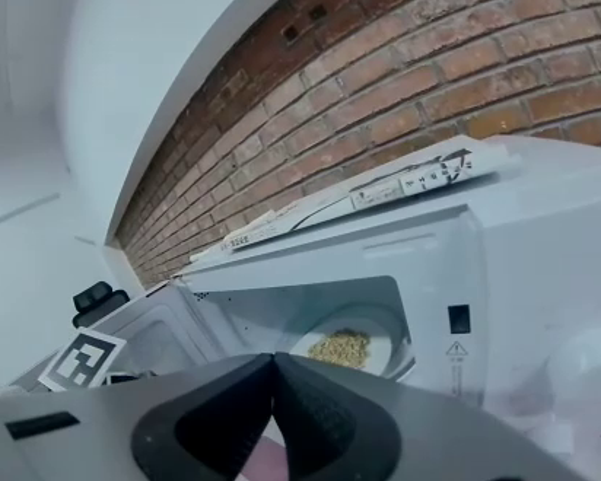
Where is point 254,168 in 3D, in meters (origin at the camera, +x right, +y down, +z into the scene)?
(-0.125, -0.202, 0.587)

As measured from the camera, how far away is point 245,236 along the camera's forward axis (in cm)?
19.3

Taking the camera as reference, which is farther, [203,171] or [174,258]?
[174,258]

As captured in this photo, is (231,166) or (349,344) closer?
(349,344)

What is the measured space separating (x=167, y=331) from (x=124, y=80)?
0.828 meters

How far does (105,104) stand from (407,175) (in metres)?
1.152

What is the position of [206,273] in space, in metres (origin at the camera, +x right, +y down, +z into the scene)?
(-0.105, 0.037, 0.230)

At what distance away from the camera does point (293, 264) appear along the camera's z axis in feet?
0.505

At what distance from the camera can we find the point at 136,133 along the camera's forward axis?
0.589 meters

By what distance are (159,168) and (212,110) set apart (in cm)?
44.9

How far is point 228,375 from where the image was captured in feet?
0.248

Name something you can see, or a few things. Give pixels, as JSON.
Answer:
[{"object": "microwave", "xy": [571, 244]}]

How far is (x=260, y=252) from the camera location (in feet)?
0.560

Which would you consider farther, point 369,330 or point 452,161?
point 369,330

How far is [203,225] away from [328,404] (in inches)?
34.14

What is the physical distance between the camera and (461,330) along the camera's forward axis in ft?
0.355

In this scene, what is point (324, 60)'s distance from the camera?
15.06 inches

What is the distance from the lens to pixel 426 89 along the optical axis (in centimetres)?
32.5
